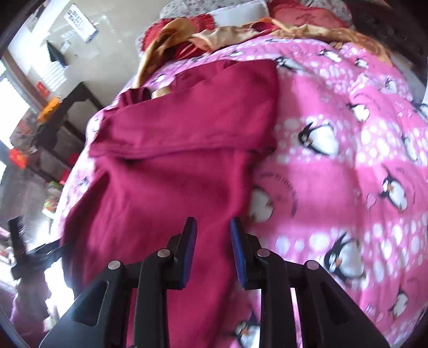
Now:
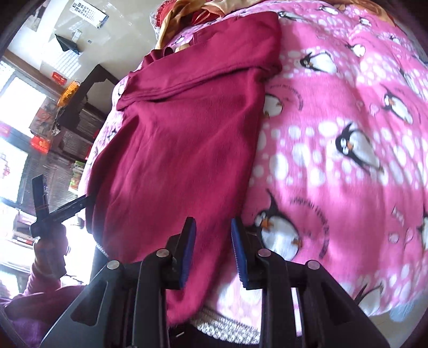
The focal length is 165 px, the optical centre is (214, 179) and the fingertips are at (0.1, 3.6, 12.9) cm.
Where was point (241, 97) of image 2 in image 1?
[225, 189]
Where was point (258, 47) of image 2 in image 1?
[251, 115]
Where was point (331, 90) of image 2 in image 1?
[330, 186]
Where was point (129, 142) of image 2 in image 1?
[101, 203]
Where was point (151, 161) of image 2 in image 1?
[125, 240]
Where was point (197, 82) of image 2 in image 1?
[174, 151]
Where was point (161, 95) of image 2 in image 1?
[135, 156]
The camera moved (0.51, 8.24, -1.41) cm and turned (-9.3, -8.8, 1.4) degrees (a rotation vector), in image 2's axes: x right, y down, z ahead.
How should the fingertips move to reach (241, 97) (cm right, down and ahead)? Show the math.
Same point in image 1: (225, 189)
Lens distortion: too large to triangulate
Depth by eye ~ 17.6 cm
Right of the camera ~ 3.2 cm
Down from the camera ~ -9.8 cm
Offset = (right, down, depth) - fingertips = (3.2, -9.8, 17.6) - (0.1, 3.6, 12.9) = (3.1, -13.4, 4.7) cm
Would closing now pinch that exact spot? no
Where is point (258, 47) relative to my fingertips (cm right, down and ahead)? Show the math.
Same point in image 1: (251, 115)
Lens distortion: too large to triangulate
Depth by eye ~ 17.9 cm
Right of the camera ~ 6.5 cm
Down from the camera ~ -19.6 cm
Offset = (right, down, depth) - fingertips = (6.5, -19.6, 17.9) - (0.1, 3.6, 12.9) = (6.4, -23.2, 5.0) cm
Would closing now pinch that exact spot? no
